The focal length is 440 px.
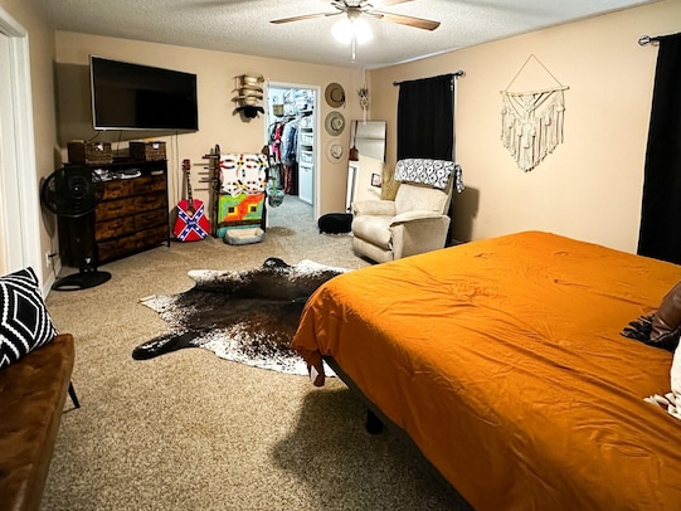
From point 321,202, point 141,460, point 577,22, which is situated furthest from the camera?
point 321,202

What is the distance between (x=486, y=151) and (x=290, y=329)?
9.97ft

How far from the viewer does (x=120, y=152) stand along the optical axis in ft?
16.3

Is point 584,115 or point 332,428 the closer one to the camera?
point 332,428

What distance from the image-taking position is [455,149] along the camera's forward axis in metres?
5.09

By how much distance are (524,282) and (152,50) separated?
4.94 m

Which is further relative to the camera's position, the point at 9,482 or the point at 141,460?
the point at 141,460

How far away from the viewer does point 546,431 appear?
1028mm

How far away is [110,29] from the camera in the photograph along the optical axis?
448cm

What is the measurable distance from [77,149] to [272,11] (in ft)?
7.46

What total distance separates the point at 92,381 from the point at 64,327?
876 millimetres

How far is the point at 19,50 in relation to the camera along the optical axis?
127 inches

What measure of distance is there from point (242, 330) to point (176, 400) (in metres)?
0.80

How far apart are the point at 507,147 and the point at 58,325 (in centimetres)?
420

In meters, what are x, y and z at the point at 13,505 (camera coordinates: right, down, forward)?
(-0.77, 0.59, 1.09)

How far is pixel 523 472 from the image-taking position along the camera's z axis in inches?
40.5

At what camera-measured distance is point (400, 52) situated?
16.7 feet

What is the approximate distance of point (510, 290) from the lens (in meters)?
1.94

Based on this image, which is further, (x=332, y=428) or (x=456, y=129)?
(x=456, y=129)

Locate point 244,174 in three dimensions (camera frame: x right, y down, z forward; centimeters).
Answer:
(-123, -106, 573)

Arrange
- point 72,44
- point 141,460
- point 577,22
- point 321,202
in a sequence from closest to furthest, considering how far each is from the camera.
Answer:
point 141,460 < point 577,22 < point 72,44 < point 321,202

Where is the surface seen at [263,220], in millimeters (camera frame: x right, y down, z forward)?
(-1017, -466, 5903)

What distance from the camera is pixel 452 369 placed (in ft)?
4.27
